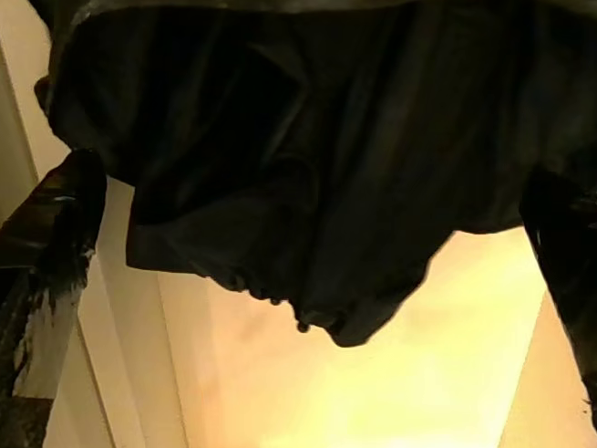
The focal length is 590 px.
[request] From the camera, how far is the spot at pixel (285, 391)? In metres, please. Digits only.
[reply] 0.310
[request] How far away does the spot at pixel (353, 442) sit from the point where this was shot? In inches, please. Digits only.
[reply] 13.3
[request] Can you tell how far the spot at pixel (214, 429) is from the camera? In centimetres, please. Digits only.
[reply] 31.6
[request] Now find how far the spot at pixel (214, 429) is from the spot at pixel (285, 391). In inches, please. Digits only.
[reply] 1.8
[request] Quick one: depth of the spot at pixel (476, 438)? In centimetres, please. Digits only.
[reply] 34.5
